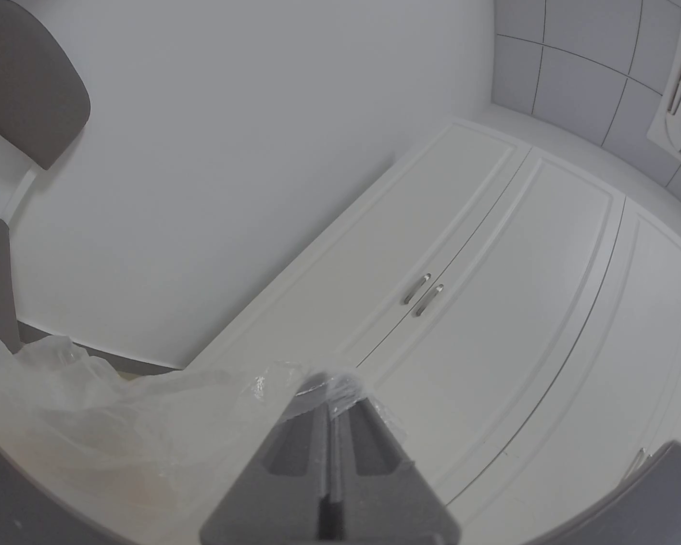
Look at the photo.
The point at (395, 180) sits 84.9 cm from the camera.
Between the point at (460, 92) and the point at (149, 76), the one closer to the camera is the point at (149, 76).
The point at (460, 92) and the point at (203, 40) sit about 150.6 cm from each other.
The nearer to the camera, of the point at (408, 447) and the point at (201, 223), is the point at (408, 447).
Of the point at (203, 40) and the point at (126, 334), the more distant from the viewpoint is the point at (126, 334).
